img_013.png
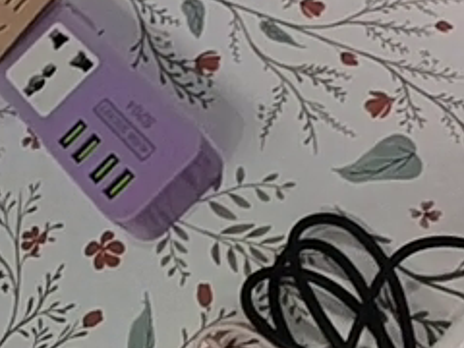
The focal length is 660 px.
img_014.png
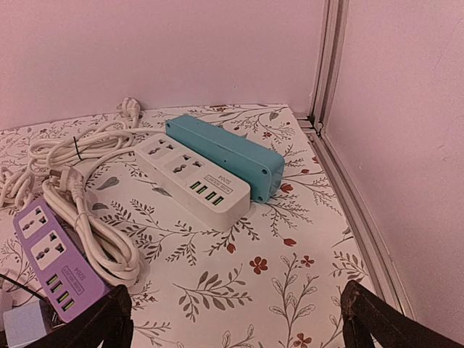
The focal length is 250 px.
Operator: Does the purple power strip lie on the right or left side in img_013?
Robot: Left
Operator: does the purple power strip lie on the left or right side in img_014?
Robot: Left
